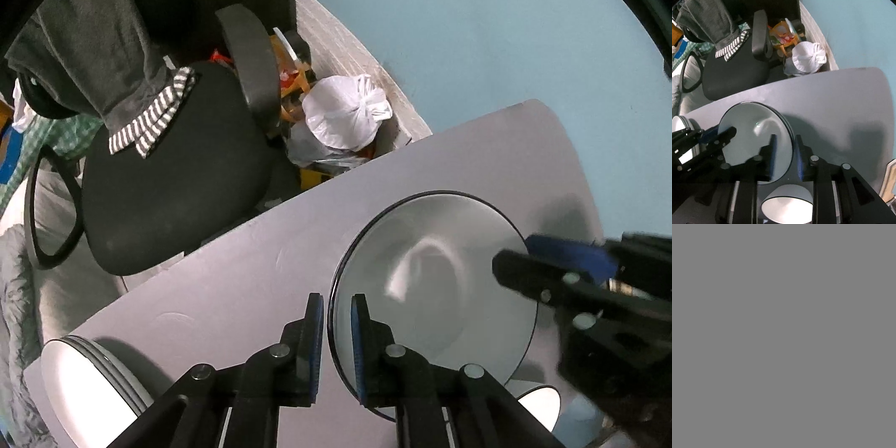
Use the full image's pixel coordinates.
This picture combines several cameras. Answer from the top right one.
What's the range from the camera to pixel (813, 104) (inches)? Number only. 7.3
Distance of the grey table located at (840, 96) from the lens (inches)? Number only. 6.9
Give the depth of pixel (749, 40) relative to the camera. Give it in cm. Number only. 45.4
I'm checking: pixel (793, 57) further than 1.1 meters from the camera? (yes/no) no
